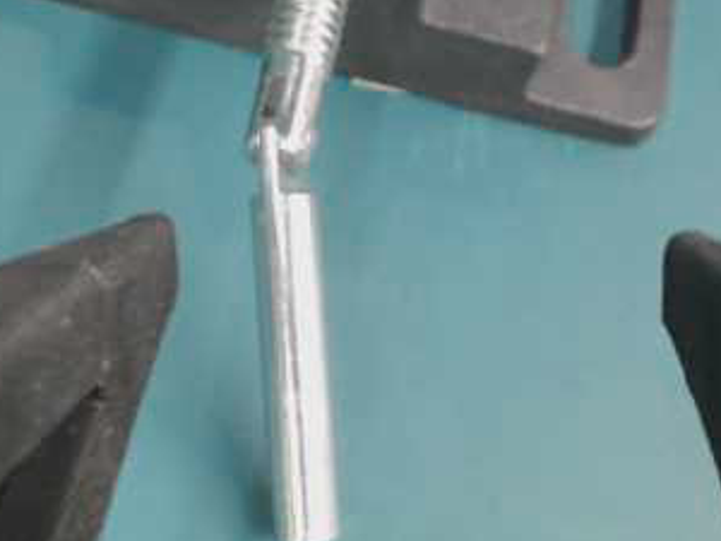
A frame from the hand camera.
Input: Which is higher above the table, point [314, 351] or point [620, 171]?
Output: Point [314, 351]
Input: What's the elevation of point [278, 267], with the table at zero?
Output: 32 millimeters
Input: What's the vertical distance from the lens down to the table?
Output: 265 millimeters
